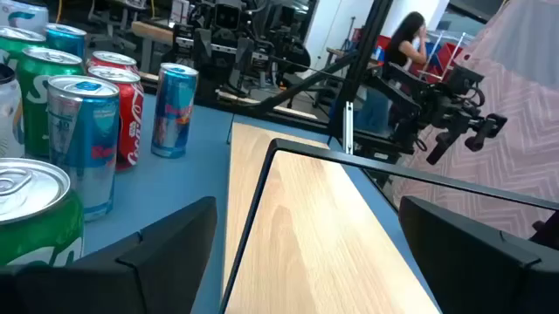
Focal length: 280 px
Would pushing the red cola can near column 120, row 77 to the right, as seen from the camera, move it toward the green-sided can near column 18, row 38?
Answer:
no
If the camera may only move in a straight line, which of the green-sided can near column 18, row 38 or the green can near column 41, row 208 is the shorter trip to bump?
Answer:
the green can
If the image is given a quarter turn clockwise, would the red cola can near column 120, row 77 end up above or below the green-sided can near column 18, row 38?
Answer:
below
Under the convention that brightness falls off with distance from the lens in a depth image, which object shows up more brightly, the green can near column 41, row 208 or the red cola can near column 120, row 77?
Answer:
the green can
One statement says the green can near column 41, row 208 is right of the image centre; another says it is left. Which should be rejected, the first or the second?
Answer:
the first
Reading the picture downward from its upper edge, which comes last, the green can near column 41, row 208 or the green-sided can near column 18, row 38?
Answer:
the green can
